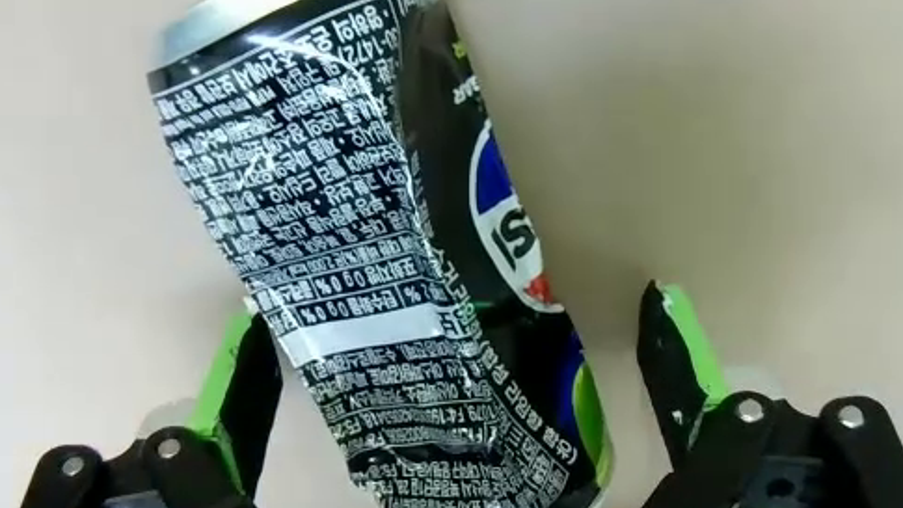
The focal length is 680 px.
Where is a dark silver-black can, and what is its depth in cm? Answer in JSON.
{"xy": [363, 239], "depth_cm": 10.7}
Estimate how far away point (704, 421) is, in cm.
9.7
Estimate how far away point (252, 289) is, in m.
0.113
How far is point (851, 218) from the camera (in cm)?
13.8
